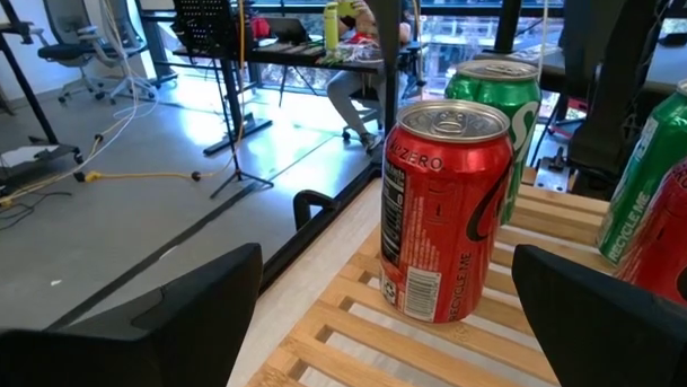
further back: the spot at (15, 252) or the spot at (276, 324): The spot at (15, 252).
the spot at (76, 116) distance from lens: 3.69 m.
depth at the spot at (190, 152): 2.92 m.
distance from camera to the spot at (234, 158): 2.79 m.
proximity winner the spot at (161, 45) vs the spot at (593, 301): The spot at (593, 301).
distance the spot at (76, 116) to the spot at (190, 152): 1.75 m.
